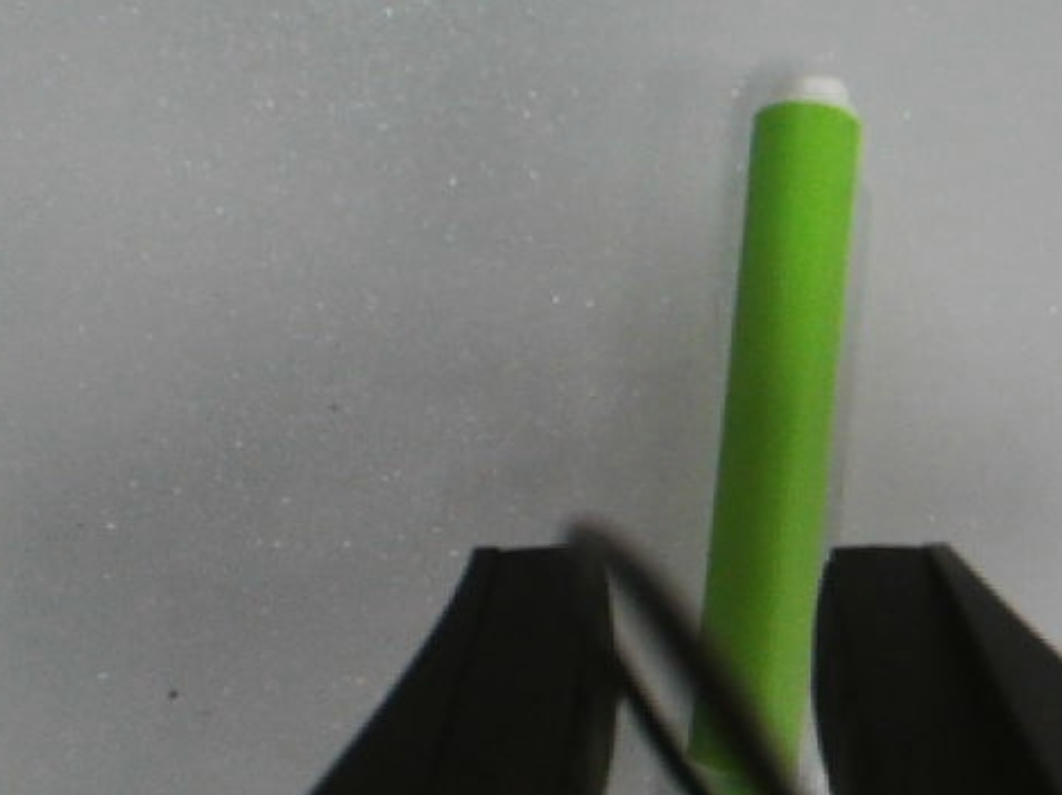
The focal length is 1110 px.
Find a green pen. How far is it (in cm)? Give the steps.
Pixel: (768, 531)
Edges: (751, 701), (815, 77)
Size in the image = sqrt((815 - 751)**2 + (701 - 77)**2) = 627 px
Actual size ~ 9.2 cm
Distance from the camera = focal length * actual size / size in the image = 1110 * 9.2 / 627 = 16.3 cm
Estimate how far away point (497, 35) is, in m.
0.17
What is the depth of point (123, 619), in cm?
15.8
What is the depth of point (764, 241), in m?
0.16
